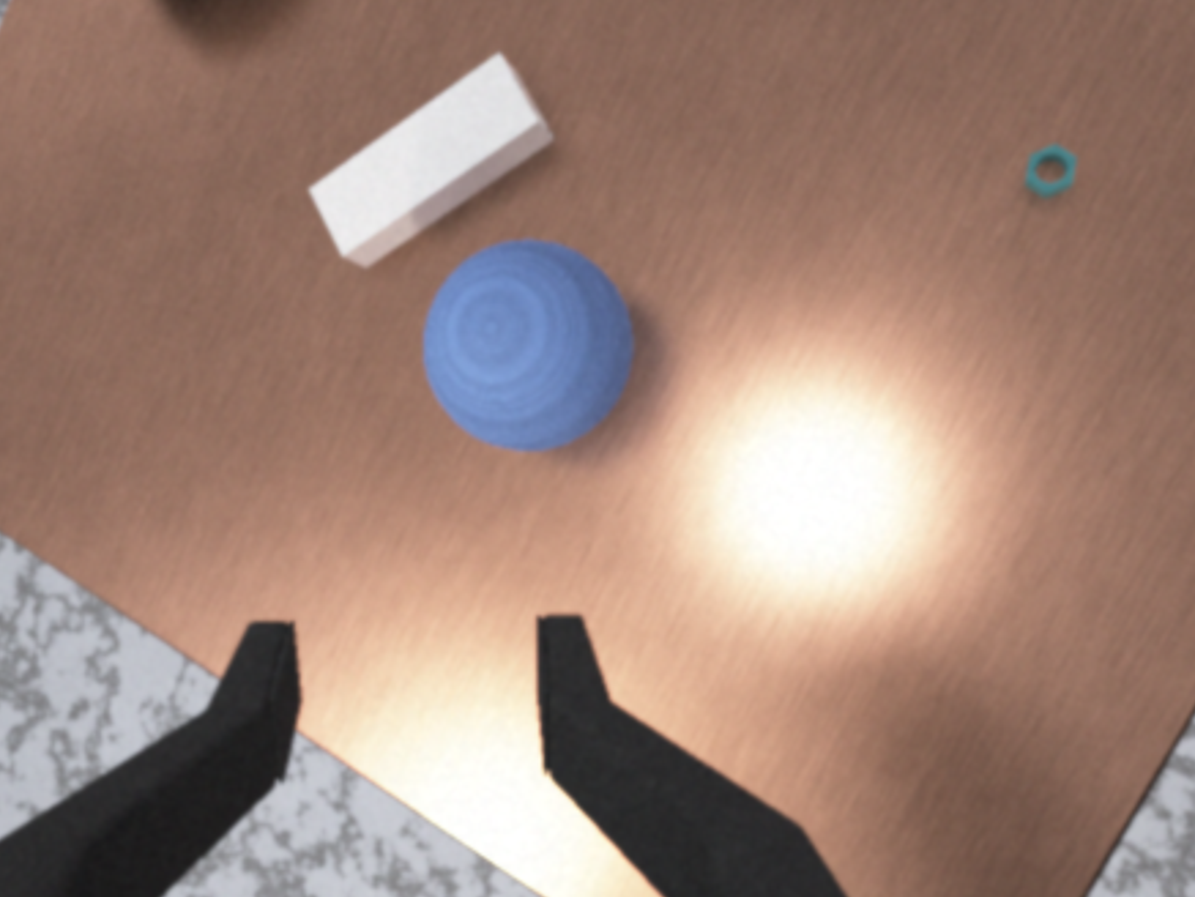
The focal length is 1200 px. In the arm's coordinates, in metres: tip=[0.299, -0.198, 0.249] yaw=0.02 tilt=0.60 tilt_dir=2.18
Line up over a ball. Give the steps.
Ball: pixel (529, 345)
Going straight down, the gripper lands at: (712, 601)
Error right in the picture ≈ -0.039 m
Error up in the picture ≈ 0.076 m
Picture right, in the arm's axes = (cos(yaw), sin(yaw)) = (cos(0.02), sin(0.02)) = (1.000, 0.020)
Picture up, in the arm's axes = (-sin(yaw), cos(yaw)) = (-0.020, 1.000)
Move = error right × picture right + error up × picture up = -0.039 × (1.000, 0.020) + 0.076 × (-0.020, 1.000) = (-0.041, 0.075) m
Goal = tip + move = (0.299, -0.198) + (-0.041, 0.075) = (0.258, -0.123) m
Distance to move = √((-0.041)² + 0.075²) = 0.085 m
Lined up to begin with (within 0.02 m)? 0.085 ≥ 0.02, so no
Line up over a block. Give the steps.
Block: pixel (430, 162)
Going straight down, the gripper lands at: (712, 601)
Error right in the picture ≈ -0.089 m
Error up in the picture ≈ 0.152 m
Picture right, in the arm's axes = (cos(yaw), sin(yaw)) = (cos(0.02), sin(0.02)) = (1.000, 0.020)
Picture up, in the arm's axes = (-sin(yaw), cos(yaw)) = (-0.020, 1.000)
Move = error right × picture right + error up × picture up = -0.089 × (1.000, 0.020) + 0.152 × (-0.020, 1.000) = (-0.092, 0.150) m
Goal = tip + move = (0.299, -0.198) + (-0.092, 0.150) = (0.207, -0.048) m
Distance to move = √((-0.092)² + 0.150²) = 0.176 m
Lined up to begin with (within 0.02 m)? 0.176 ≥ 0.02, so no
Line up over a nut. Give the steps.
Nut: pixel (1051, 157)
Going straight down, the gripper lands at: (712, 601)
Error right in the picture ≈ 0.107 m
Error up in the picture ≈ 0.132 m
Picture right, in the arm's axes = (cos(yaw), sin(yaw)) = (cos(0.02), sin(0.02)) = (1.000, 0.020)
Picture up, in the arm's axes = (-sin(yaw), cos(yaw)) = (-0.020, 1.000)
Move = error right × picture right + error up × picture up = 0.107 × (1.000, 0.020) + 0.132 × (-0.020, 1.000) = (0.104, 0.134) m
Goal = tip + move = (0.299, -0.198) + (0.104, 0.134) = (0.403, -0.064) m
Distance to move = √(0.104² + 0.134²) = 0.170 m
Lined up to begin with (within 0.02 m)? 0.170 ≥ 0.02, so no
